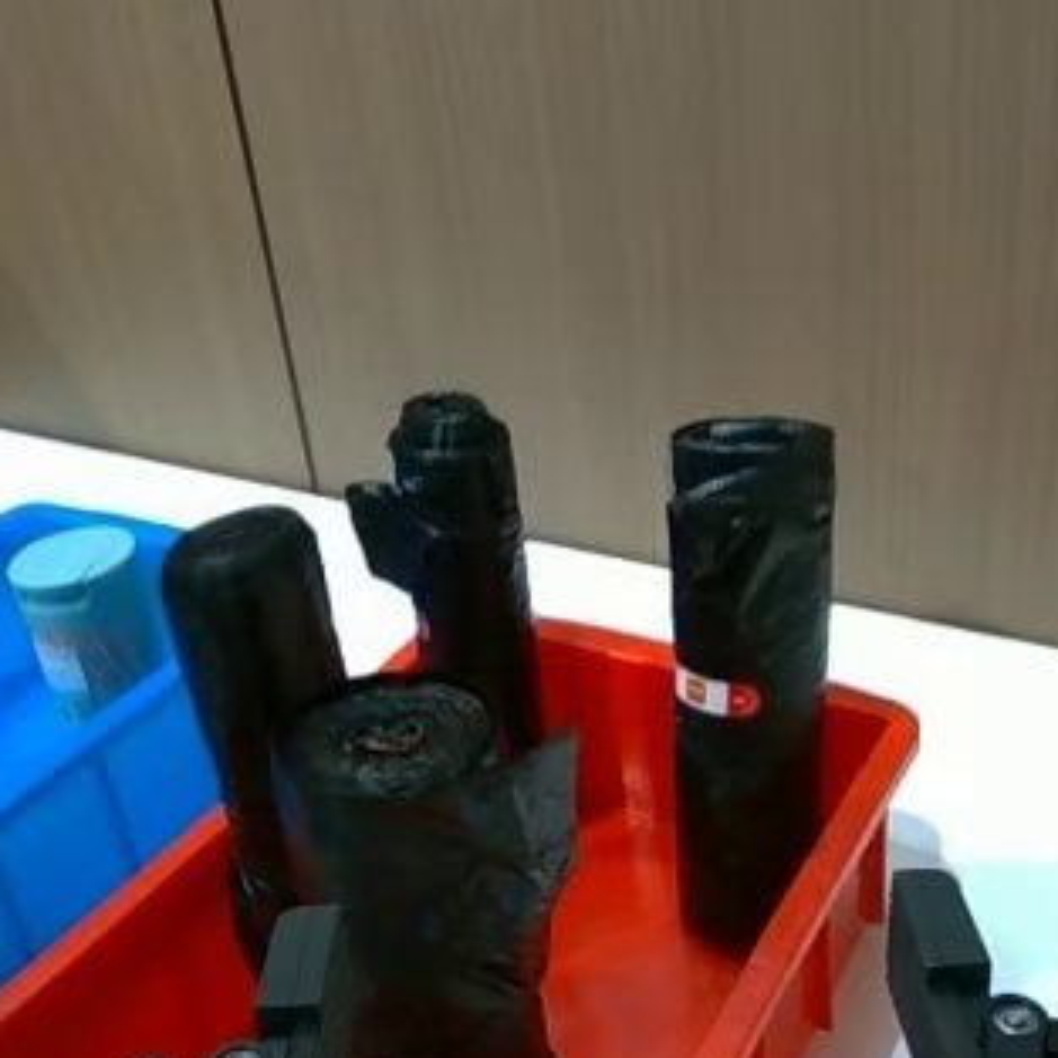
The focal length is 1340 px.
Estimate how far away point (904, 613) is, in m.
0.587
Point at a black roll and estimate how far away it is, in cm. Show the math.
Position in the image: (755, 478)
Edges: (681, 684), (823, 684)
Apparent span = 823 − 681 = 142 px
Physical span ≈ 4.1 cm
Distance = focal length × physical span / apparent span = 1340 × 4.1 / 142 = 38.7 cm
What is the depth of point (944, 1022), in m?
0.141
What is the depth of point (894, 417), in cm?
54.7
